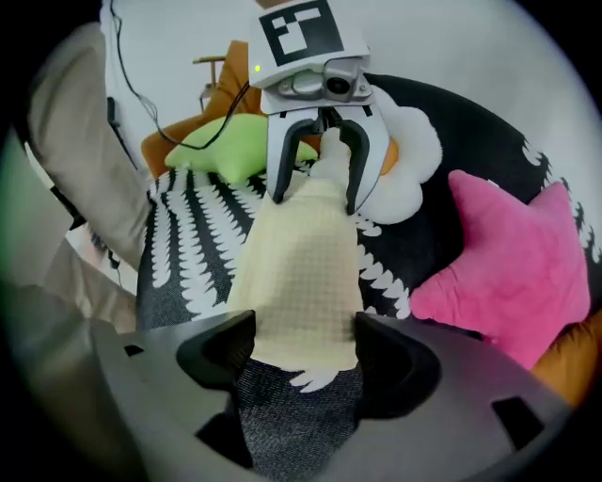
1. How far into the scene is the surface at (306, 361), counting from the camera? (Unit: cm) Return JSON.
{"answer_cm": 9.2}
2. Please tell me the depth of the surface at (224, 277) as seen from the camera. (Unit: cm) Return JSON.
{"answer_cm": 16.4}
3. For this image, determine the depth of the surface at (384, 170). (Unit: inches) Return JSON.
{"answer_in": 9.6}
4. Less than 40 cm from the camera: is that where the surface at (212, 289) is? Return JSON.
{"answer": true}
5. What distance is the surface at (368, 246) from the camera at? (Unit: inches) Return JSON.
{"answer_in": 8.1}
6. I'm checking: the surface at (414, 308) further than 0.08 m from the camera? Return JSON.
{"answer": true}
